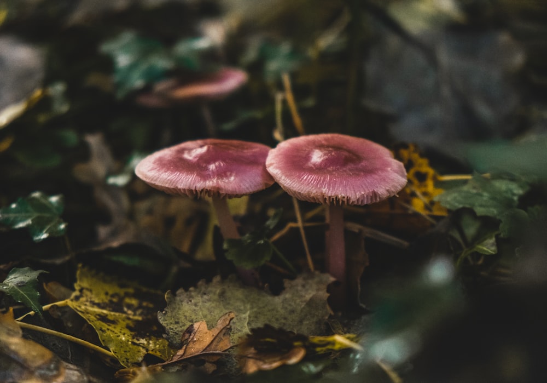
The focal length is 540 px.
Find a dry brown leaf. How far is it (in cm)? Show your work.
Pixel: (195, 347)
Edge pixels: (119, 378), (230, 330)
Span in the image = √((230 - 119)² + (378 - 330)²) = 121 px
Physical span ≈ 3.3 cm
Depth = focal length × physical span / span in the image = 540 × 3.3 / 121 = 14.7 cm
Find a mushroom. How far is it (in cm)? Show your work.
Pixel: (336, 181)
Edge pixels: (284, 141), (367, 204)
Span in the image = √((367 - 284)² + (204 - 141)²) = 104 px
Physical span ≈ 3.1 cm
Depth = focal length × physical span / span in the image = 540 × 3.1 / 104 = 16.1 cm
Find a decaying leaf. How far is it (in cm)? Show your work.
Pixel: (250, 306)
Edge pixels: (158, 315), (325, 302)
Span in the image = √((325 - 158)² + (315 - 302)²) = 168 px
Physical span ≈ 5.0 cm
Depth = focal length × physical span / span in the image = 540 × 5.0 / 168 = 16.1 cm
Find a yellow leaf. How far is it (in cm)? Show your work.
Pixel: (121, 315)
Edge pixels: (77, 274), (167, 359)
Span in the image = √((167 - 77)² + (359 - 274)²) = 124 px
Physical span ≈ 3.8 cm
Depth = focal length × physical span / span in the image = 540 × 3.8 / 124 = 16.5 cm
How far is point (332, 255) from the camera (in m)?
0.173
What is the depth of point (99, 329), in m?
0.154
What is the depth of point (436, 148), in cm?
21.9
